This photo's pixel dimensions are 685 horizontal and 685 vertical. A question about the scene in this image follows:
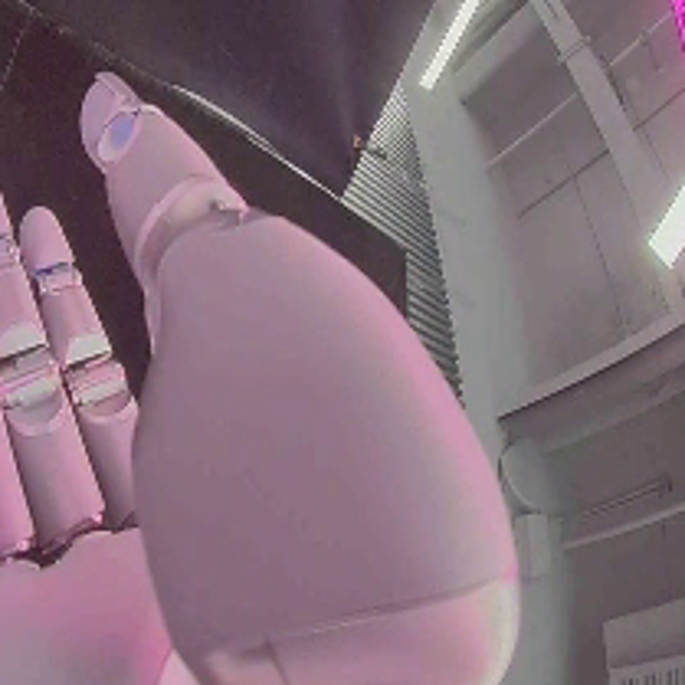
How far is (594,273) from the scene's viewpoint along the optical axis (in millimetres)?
2409

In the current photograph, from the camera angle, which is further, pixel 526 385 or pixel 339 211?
pixel 526 385

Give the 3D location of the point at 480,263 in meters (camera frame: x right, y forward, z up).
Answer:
(0.667, 2.123, 0.281)

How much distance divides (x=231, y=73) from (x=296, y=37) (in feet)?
0.644

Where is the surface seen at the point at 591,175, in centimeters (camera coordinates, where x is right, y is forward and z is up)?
(159.0, 255.1, 74.2)

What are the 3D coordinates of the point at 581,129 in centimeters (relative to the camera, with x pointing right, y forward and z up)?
(155.8, 253.7, 96.9)

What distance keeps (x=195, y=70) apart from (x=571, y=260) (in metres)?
2.339

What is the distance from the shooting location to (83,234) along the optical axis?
66.1 cm

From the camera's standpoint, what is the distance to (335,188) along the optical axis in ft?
4.549

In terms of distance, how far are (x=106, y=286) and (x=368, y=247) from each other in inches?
28.93

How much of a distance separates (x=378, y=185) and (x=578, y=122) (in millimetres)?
1785

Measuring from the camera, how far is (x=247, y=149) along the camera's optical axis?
983 millimetres

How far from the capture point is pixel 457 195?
2.180 meters

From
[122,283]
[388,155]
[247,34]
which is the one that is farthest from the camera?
[388,155]

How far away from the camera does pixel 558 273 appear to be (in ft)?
8.339

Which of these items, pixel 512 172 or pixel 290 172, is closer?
pixel 290 172

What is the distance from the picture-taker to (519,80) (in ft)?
9.121

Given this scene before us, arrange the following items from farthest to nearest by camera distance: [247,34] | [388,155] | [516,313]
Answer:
[516,313]
[388,155]
[247,34]

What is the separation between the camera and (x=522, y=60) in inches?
108.37

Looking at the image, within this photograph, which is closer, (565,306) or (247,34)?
(247,34)

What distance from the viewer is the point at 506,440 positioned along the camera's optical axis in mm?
1838

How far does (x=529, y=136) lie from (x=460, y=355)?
1.720 meters

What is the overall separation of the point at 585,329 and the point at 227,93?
2124 mm
